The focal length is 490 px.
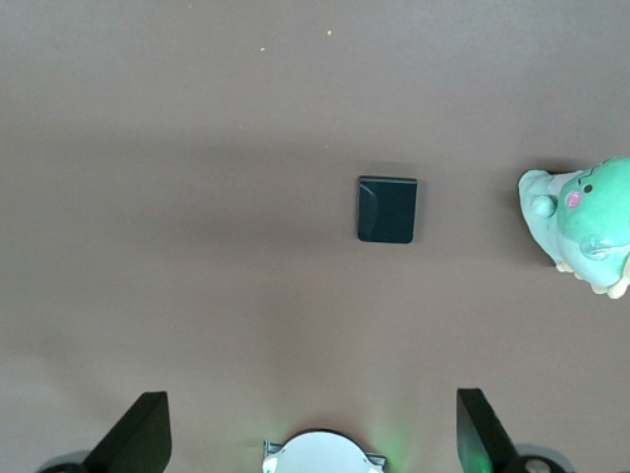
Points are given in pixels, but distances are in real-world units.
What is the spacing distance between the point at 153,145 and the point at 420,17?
369mm

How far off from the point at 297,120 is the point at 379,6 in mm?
163

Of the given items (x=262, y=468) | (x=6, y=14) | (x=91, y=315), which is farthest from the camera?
(x=262, y=468)

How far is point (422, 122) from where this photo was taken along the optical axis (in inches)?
22.91

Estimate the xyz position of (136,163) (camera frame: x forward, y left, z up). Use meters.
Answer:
(0.652, 0.233, 0.096)

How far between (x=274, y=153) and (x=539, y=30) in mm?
345

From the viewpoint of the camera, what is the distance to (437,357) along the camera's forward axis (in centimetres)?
68.1

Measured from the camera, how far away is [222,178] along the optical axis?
2.106 ft

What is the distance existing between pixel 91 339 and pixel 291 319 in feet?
1.02

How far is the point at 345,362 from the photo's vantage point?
0.70 meters

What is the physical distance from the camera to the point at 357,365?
2.308 feet

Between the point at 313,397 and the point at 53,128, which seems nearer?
the point at 53,128

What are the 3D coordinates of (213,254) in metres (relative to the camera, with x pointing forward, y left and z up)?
(0.679, 0.138, -0.024)

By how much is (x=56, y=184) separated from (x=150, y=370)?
0.30 m

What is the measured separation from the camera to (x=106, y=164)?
658 mm

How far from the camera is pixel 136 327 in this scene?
2.411 feet

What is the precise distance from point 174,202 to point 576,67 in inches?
20.68

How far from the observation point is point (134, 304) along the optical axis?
0.72 m

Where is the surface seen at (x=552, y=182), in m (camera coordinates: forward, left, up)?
(0.518, -0.261, 0.059)

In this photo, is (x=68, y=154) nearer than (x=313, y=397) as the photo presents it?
Yes

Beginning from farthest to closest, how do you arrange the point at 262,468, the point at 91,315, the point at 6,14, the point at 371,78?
the point at 262,468 → the point at 91,315 → the point at 6,14 → the point at 371,78

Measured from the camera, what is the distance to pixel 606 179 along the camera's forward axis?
426 mm

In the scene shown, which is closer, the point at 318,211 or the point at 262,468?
the point at 318,211
